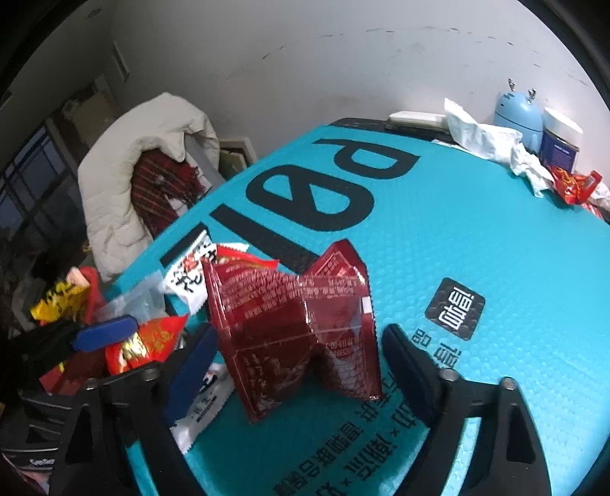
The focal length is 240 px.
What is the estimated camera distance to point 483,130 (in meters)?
0.203

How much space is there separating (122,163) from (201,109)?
1.552 ft

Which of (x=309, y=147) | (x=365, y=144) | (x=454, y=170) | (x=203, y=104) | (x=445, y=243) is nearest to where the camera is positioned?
(x=445, y=243)

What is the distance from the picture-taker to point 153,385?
0.200 ft

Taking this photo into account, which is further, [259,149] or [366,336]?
[259,149]

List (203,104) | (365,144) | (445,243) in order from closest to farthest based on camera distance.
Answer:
(445,243) < (365,144) < (203,104)

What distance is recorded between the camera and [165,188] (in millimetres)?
655

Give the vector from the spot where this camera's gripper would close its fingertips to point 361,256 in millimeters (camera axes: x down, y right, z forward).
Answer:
(-40, 48, 53)

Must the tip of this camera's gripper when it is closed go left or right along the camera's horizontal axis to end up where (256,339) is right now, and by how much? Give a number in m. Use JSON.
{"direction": "left", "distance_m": 0.023}

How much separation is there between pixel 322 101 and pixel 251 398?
565mm

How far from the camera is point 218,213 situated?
10.88 inches

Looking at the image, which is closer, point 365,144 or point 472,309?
point 472,309

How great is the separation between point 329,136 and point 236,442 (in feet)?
1.356

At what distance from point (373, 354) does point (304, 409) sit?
0.054 m

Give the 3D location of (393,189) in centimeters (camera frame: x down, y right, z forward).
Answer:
(-7.5, 9.7, 22.4)

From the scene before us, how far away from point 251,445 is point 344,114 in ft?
1.864

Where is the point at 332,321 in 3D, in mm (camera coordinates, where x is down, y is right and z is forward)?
(26, 14, 100)

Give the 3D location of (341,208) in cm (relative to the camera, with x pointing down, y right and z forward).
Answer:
(-5.2, 4.0, 22.4)

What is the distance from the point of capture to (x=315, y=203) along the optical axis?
0.240m

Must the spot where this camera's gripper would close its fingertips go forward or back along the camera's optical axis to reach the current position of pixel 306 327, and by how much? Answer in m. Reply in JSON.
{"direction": "back", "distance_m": 0.034}

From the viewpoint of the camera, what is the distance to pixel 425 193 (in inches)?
8.22

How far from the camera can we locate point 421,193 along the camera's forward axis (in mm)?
210

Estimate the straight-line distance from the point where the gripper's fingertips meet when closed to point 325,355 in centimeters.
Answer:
3.6

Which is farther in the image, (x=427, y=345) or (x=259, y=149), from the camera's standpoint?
(x=259, y=149)

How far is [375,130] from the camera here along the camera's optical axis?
346mm

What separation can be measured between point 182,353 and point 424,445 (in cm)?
9.1

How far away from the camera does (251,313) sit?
0.375ft
